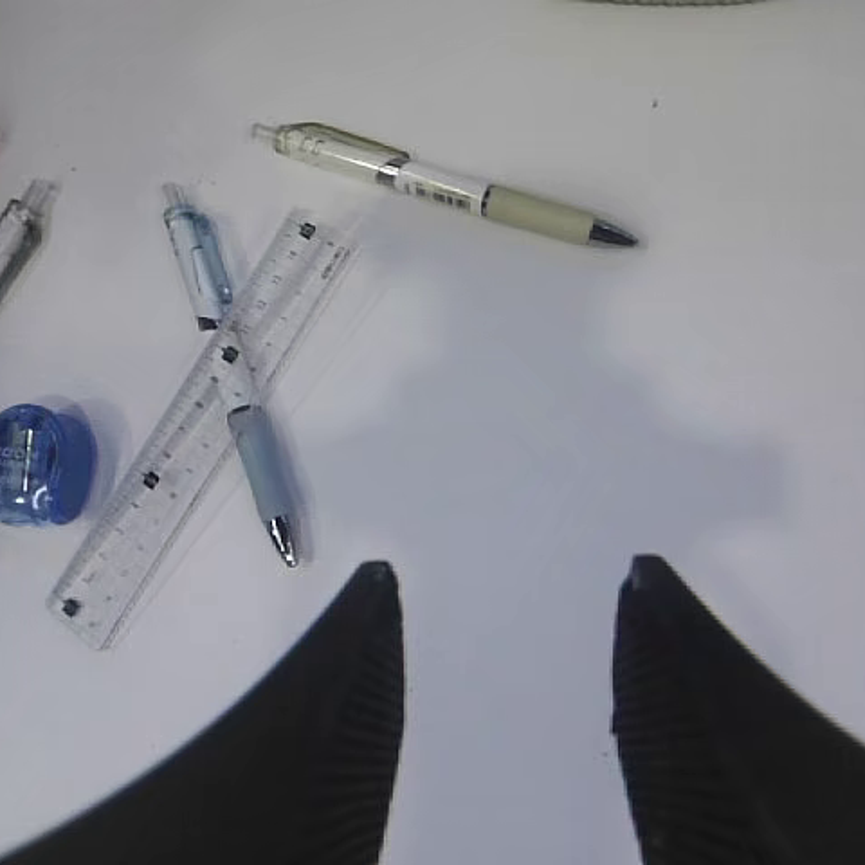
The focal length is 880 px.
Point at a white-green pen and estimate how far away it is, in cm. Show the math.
Pixel: (339, 152)
Opposite edges: (255, 124), (633, 245)
Apparent size = √((633 − 255)² + (245 − 124)²) = 397 px
Physical size ≈ 15.0 cm
Depth = focal length × physical size / apparent size = 880 × 15.0 / 397 = 33.2 cm
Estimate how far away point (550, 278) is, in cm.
30.4
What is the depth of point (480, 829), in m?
0.264
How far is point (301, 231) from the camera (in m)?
0.308
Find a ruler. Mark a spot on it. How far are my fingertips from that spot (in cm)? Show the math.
Where the fingertips would meet: pixel (500, 583), depth ≈ 12.1 cm
Ruler: pixel (103, 584), depth ≈ 29.9 cm
Forward = object depth − fingertip depth = 29.9 − 12.1 = 17.8 cm
Right of the fingertips ≈ -13.5 cm
Down from the fingertips ≈ 3.7 cm
Straight-line distance = √(forward² + right² + down²) = √(17.8² + (-13.5)² + 3.7²) = 22.6 cm
